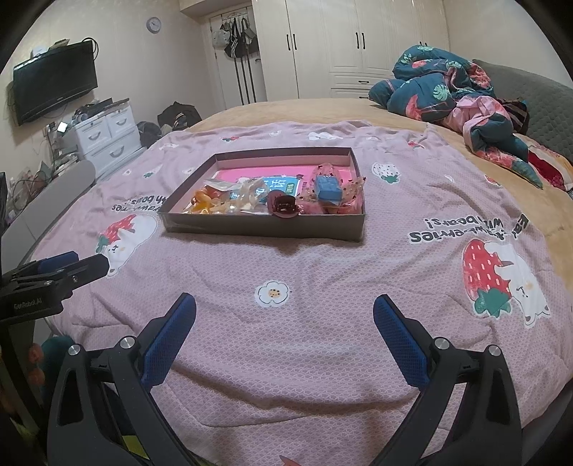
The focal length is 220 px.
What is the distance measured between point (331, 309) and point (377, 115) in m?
1.050

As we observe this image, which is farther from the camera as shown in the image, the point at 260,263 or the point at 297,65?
the point at 297,65

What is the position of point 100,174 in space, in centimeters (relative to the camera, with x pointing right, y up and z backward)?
(-124.0, 41.1, -104.9)

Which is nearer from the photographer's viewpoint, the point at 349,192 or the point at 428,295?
the point at 428,295

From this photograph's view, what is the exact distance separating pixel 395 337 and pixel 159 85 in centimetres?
283.4

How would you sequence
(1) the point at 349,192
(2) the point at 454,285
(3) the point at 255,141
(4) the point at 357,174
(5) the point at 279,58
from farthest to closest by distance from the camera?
(5) the point at 279,58, (3) the point at 255,141, (4) the point at 357,174, (1) the point at 349,192, (2) the point at 454,285

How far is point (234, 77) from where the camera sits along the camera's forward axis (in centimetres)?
268.4

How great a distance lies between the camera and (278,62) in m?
2.025

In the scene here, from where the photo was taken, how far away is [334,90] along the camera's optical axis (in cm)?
215.7

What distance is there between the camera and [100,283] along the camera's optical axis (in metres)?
0.234

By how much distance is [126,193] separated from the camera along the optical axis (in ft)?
1.483

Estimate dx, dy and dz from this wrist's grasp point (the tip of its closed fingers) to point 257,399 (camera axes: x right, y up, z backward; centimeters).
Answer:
(-2.1, -8.5, -0.1)

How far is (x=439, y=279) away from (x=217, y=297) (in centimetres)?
23.4

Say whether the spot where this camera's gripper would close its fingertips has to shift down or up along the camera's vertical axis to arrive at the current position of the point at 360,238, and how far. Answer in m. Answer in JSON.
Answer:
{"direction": "up", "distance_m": 0.033}

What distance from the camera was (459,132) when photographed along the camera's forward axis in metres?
0.679

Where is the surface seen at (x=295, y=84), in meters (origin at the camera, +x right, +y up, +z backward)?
(0.132, 1.809, -2.186)

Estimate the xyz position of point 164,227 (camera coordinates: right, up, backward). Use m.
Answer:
(-0.205, 0.014, -0.335)

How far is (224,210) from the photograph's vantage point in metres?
0.309

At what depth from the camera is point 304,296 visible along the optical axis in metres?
0.205

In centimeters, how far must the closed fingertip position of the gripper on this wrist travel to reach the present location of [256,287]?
9.9

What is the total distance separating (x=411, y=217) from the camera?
0.273 metres

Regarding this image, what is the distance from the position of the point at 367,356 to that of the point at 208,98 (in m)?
3.617

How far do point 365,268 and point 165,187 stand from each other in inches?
17.26

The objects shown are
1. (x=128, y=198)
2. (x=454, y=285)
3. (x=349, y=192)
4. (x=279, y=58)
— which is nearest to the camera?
(x=454, y=285)

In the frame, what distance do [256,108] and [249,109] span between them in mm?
46

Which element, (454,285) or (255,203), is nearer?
(454,285)

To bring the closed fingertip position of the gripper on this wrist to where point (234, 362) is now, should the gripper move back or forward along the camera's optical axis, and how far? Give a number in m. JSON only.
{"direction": "forward", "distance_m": 0.028}
